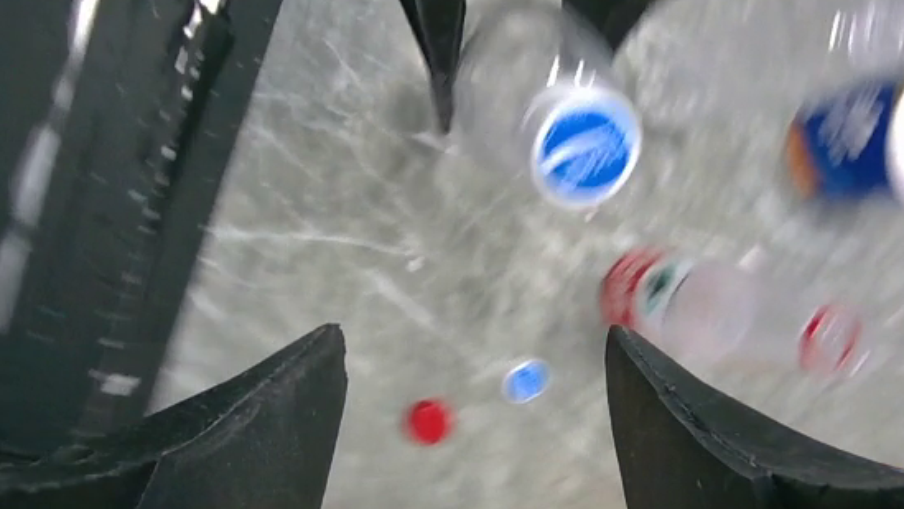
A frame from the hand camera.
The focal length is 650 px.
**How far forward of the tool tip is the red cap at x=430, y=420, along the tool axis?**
about 0.127 meters

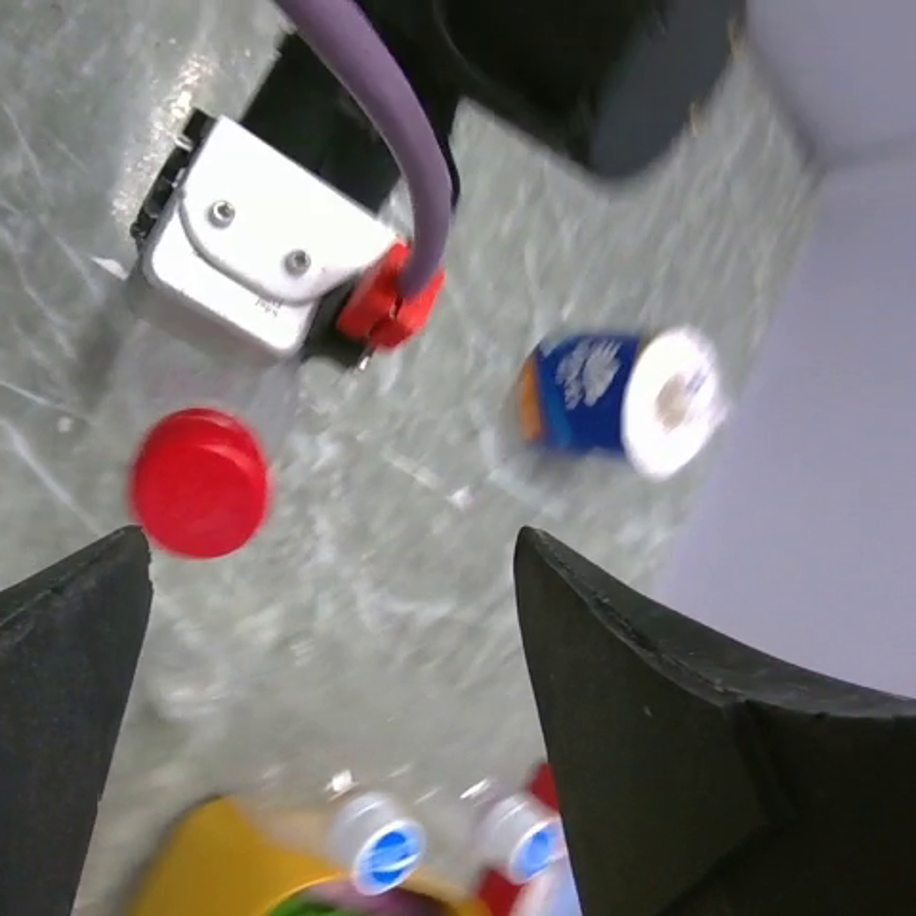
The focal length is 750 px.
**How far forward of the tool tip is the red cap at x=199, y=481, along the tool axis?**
about 0.021 meters

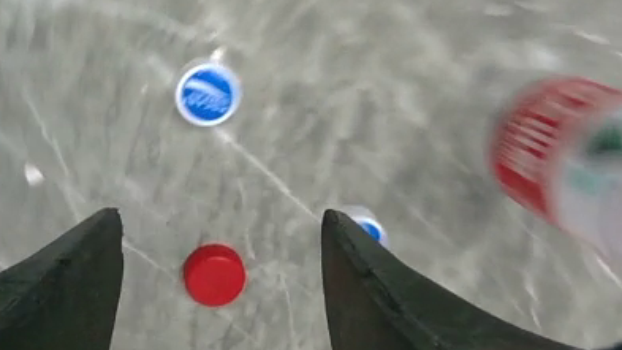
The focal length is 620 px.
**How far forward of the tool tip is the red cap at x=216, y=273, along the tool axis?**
about 0.074 meters

